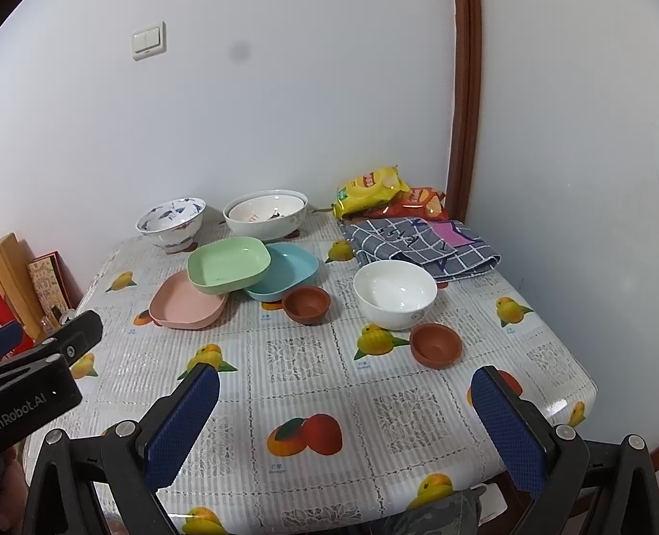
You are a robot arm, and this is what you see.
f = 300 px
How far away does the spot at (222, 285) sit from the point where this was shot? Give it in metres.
0.428 metres from the camera.
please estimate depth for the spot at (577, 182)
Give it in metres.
Its depth is about 0.398 metres.
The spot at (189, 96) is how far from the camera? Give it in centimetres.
I'd estimate 57.4 centimetres.
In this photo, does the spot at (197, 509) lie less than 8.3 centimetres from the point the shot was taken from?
No.
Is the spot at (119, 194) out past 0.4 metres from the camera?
Yes.
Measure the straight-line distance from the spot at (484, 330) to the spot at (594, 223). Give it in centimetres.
I get 30.0 centimetres.
